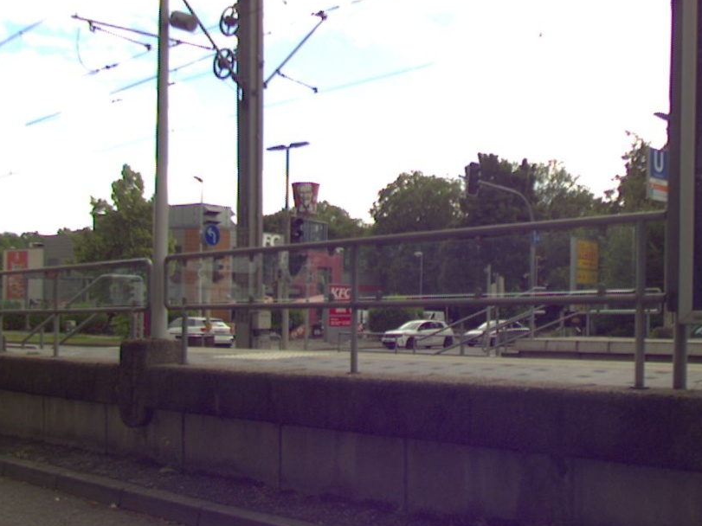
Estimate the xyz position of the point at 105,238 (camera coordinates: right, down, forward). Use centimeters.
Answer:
(-1315, -125, 4733)

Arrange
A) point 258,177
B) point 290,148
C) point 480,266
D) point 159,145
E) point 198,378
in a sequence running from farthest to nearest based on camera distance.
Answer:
point 480,266 > point 290,148 > point 258,177 > point 159,145 > point 198,378

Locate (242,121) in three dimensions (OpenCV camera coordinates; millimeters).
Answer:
(-1905, -2433, 15597)

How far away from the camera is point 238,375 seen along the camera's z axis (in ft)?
20.8

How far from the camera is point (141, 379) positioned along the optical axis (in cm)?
720

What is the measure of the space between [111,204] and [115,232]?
1815 millimetres

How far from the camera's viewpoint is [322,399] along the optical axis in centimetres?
568

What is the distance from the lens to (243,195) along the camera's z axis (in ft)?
50.9

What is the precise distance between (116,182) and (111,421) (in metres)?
42.4

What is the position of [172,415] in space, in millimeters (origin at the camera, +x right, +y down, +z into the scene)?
(-1438, 1210, 7066)

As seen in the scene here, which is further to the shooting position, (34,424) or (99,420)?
(34,424)

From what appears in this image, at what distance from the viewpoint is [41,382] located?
8.45m

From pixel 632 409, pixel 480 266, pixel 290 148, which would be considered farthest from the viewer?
pixel 480 266

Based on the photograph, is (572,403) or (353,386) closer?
(572,403)

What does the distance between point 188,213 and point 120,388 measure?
59.8m

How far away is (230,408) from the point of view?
20.7 feet

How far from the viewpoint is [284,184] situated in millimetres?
20192

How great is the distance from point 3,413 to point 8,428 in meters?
0.16

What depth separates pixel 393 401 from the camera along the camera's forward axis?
5247 mm

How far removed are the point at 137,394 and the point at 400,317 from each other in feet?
135

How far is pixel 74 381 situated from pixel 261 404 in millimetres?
2609

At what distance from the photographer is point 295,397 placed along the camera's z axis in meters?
5.86
